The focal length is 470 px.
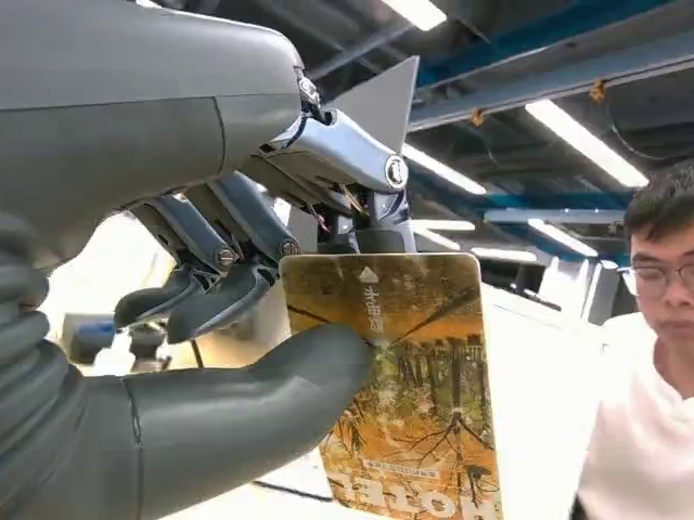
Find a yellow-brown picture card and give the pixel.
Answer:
(411, 401)

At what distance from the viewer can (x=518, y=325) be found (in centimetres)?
44.7

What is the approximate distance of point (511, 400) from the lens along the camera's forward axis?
1.457ft

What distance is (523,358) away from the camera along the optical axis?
1.478 feet

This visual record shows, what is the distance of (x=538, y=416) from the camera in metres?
0.46

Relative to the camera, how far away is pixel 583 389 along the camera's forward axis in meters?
0.49

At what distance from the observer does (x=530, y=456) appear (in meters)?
0.46

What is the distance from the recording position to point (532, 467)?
456mm
